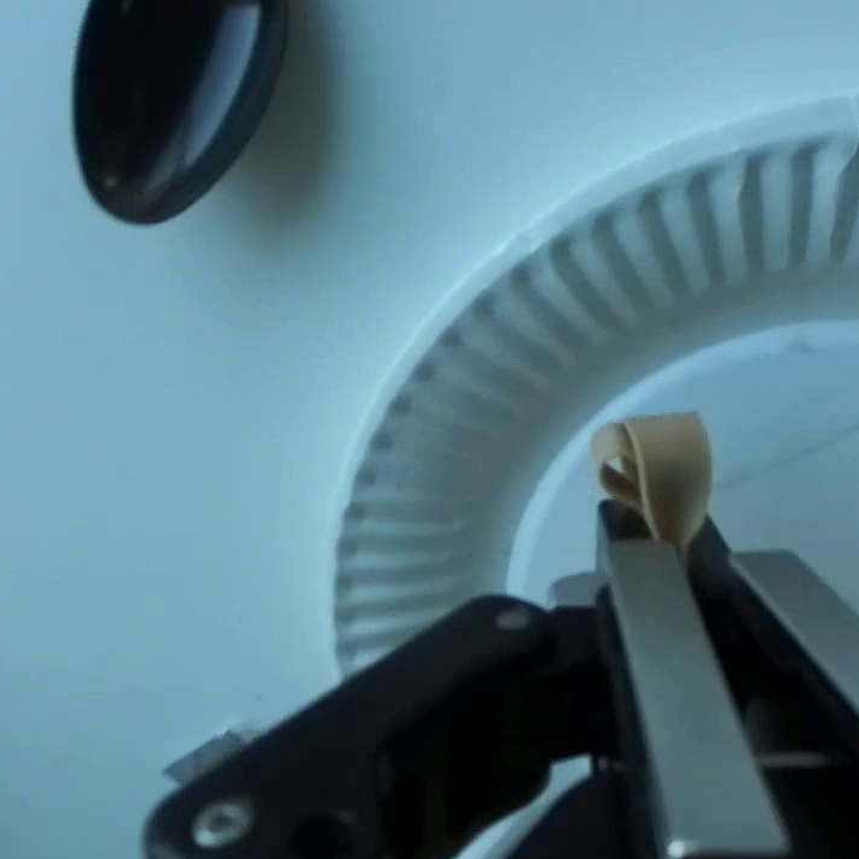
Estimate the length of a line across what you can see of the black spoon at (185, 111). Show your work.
Actual span ~ 3.5 cm
Opposite edges: (73, 111), (264, 111)
Span in pixels = 264 - 73 = 191 px
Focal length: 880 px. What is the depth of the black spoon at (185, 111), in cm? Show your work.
Depth = focal length * actual span / span in pixels = 880 * 3.5 / 191 = 16.1 cm
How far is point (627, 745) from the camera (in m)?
0.090
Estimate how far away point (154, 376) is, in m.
0.197
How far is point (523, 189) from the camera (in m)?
0.173
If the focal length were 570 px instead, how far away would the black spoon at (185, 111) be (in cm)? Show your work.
Depth = focal length * actual span / span in pixels = 570 * 3.5 / 191 = 10.4 cm
